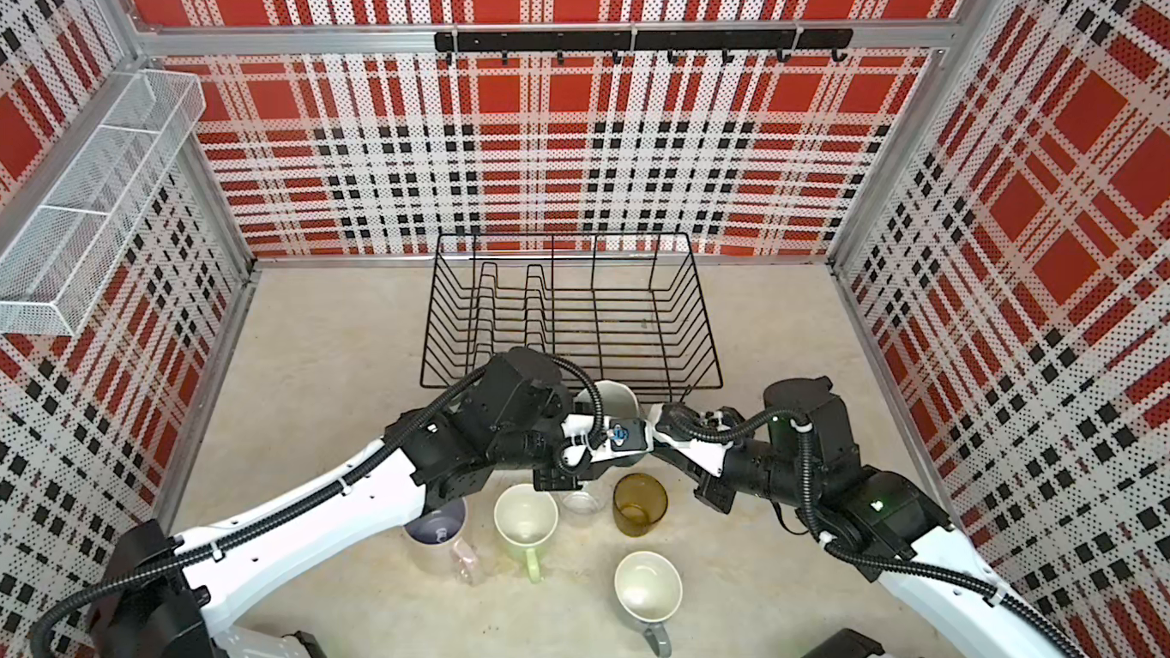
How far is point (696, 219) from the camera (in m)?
1.24
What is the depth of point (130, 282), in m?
0.92
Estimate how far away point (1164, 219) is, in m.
0.65
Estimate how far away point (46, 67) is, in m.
0.77
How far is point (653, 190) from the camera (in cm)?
118.1
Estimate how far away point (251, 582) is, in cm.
43.3
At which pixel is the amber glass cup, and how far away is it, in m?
(640, 502), 0.901 m
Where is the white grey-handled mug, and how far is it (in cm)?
(648, 587), 85.1 cm
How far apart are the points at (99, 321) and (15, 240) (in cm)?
20.9
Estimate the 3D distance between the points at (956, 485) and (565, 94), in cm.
85.8
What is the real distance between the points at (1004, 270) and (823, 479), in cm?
53.7
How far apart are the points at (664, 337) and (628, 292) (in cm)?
13.4
